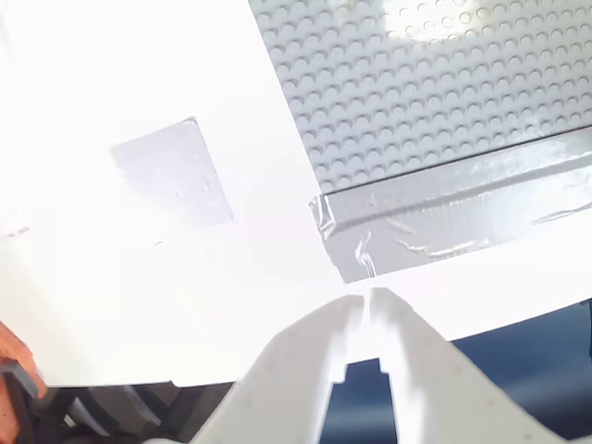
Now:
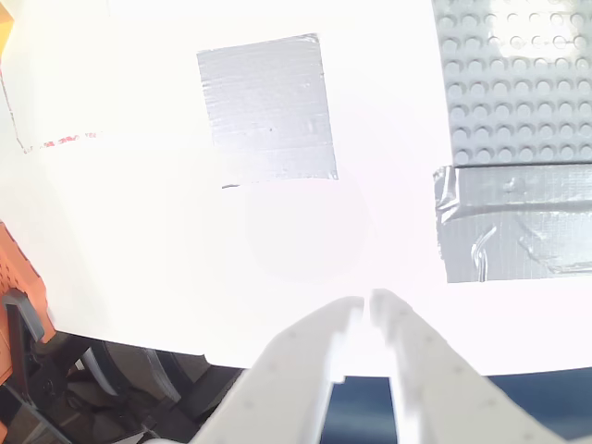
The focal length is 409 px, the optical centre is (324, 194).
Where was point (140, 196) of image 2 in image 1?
[92, 264]
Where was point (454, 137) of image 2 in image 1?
[317, 172]
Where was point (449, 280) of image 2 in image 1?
[345, 281]
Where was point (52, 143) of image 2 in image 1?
[13, 234]
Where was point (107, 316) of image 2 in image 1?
[90, 367]
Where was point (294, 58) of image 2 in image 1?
[181, 137]
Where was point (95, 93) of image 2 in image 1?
[38, 189]
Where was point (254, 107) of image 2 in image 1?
[161, 180]
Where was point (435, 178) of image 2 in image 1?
[310, 206]
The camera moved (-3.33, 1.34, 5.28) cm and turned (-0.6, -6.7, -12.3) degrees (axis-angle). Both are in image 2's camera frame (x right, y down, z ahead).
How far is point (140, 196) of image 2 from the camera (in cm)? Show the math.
Match in image 1: (92, 264)
Lens distortion: too large to triangulate
Estimated depth ≈ 22.4 cm
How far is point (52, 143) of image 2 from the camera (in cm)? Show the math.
Match in image 1: (13, 234)
Lens distortion: too large to triangulate
Estimated depth ≈ 23.0 cm
